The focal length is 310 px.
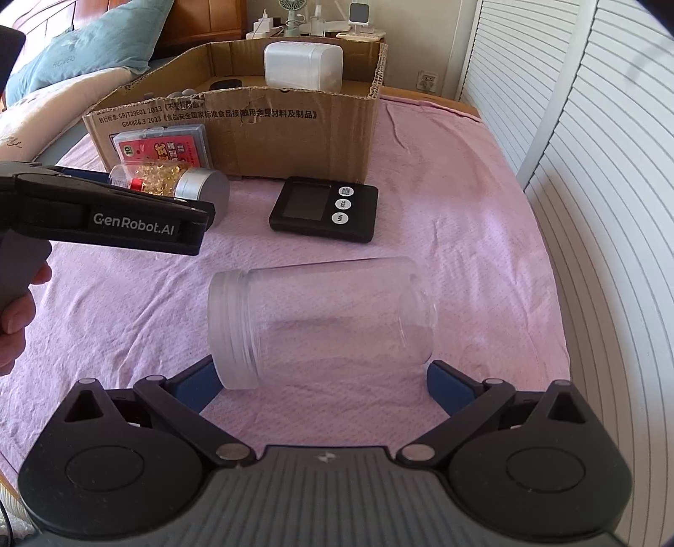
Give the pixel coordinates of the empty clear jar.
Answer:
(320, 319)

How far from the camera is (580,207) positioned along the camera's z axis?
0.343 m

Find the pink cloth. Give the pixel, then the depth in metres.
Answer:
(442, 177), 0.245 metres

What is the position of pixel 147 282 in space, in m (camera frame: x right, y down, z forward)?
(-0.114, -0.004, 0.178)

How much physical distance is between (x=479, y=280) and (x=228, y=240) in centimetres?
16.5

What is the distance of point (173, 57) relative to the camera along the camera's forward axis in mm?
821

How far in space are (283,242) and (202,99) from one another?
0.119 metres

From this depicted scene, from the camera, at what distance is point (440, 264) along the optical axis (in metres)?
0.191

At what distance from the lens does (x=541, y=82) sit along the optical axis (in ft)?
1.453

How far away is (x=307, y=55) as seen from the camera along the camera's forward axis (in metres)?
0.255

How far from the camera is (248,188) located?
0.229m

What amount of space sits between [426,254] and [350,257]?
0.165ft

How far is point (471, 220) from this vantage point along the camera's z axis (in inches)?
8.47

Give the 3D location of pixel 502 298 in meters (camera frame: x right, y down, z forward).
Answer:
(0.110, 0.006, 0.174)

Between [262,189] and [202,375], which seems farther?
[262,189]

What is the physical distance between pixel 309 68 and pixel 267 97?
0.138 m

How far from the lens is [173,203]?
0.358 feet

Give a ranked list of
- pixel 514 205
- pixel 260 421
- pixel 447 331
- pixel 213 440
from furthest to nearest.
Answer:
pixel 514 205 > pixel 447 331 > pixel 260 421 > pixel 213 440

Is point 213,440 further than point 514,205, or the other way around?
point 514,205
